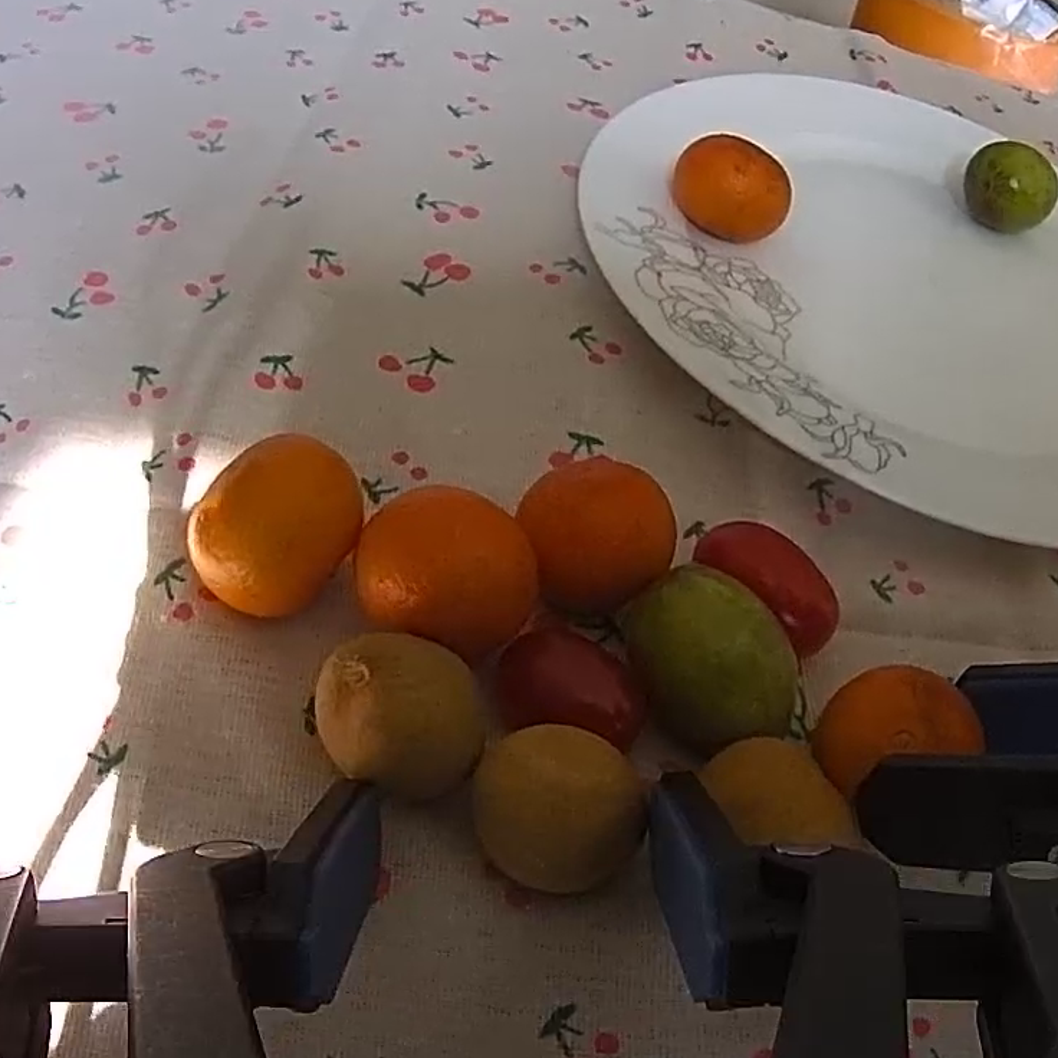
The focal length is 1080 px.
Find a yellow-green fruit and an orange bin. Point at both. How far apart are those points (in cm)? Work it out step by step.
Yellow-green fruit: at (558, 807), depth ≈ 15.4 cm
Orange bin: at (968, 3), depth ≈ 72.1 cm
Difference in the image plane ≈ 58.1 cm
Depth difference = 72.1 - 15.4 = 56.7 cm
Straight-line distance = √(difference in the image plane² + depth difference²) = √(58.1² + 56.7²) = 81.2 cm
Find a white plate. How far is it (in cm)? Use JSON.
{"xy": [1025, 413], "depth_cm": 25.8}
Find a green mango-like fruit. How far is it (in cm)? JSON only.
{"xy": [709, 656], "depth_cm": 17.6}
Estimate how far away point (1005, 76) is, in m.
0.712
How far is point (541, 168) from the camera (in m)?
0.300
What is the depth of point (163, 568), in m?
0.194
